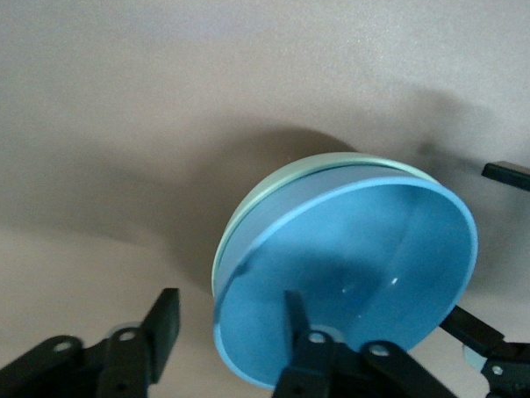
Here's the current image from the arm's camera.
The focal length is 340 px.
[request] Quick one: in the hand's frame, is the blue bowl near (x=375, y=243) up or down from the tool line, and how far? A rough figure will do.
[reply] 3 cm up
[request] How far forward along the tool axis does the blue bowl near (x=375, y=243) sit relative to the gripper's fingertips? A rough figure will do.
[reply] approx. 4 cm
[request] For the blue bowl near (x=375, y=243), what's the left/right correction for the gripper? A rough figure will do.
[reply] 8 cm right
